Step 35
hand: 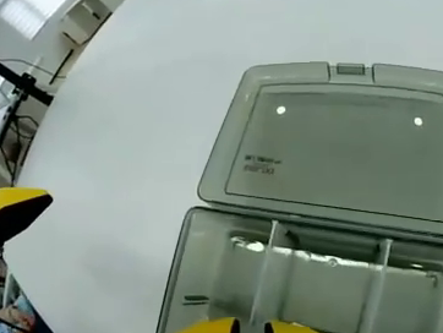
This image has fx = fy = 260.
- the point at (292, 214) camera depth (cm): 12.8
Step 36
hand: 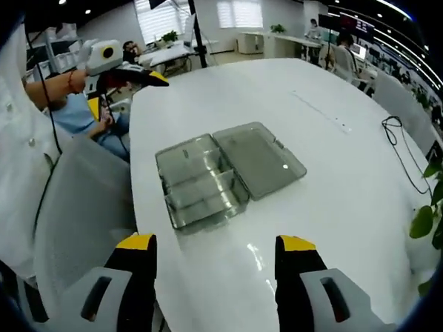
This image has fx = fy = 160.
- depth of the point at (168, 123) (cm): 42.6
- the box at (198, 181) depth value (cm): 28.8
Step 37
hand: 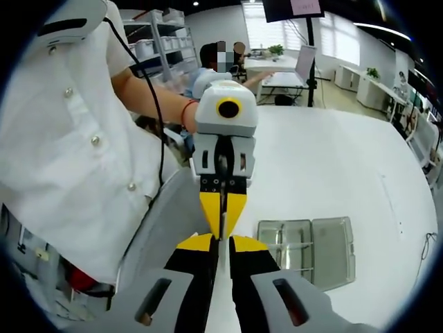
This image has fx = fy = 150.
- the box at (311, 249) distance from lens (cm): 22.0
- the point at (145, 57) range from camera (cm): 117.6
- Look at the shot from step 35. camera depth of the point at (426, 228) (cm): 9.4
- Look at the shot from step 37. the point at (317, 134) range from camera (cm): 48.5
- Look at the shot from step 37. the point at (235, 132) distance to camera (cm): 18.0
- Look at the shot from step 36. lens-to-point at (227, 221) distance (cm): 23.7
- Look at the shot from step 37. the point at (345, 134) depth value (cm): 45.8
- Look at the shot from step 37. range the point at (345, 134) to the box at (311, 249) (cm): 53.6
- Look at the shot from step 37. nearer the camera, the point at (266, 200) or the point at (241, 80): point at (266, 200)
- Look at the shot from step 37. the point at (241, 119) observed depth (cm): 16.1
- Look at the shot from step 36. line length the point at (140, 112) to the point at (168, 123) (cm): 17.6
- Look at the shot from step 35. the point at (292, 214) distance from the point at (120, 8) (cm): 88.5
